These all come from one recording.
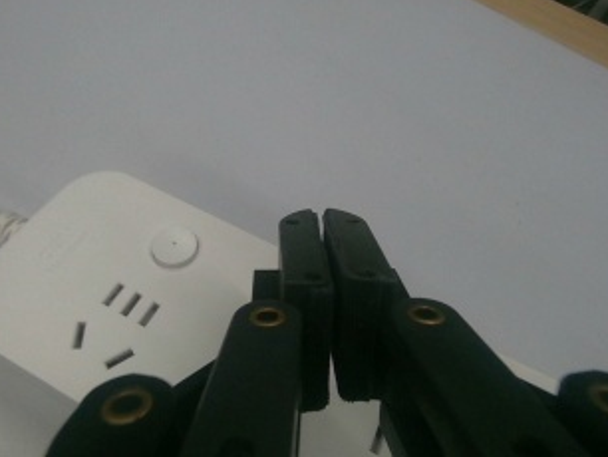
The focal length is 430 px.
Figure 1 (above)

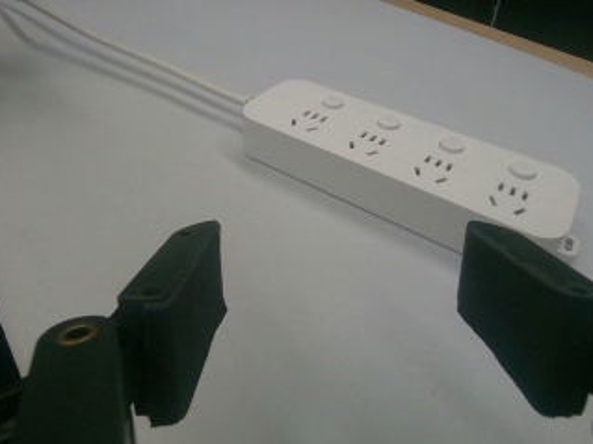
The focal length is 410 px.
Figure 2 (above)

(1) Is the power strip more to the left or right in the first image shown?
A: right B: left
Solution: B: left
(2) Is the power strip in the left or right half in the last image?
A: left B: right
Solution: B: right
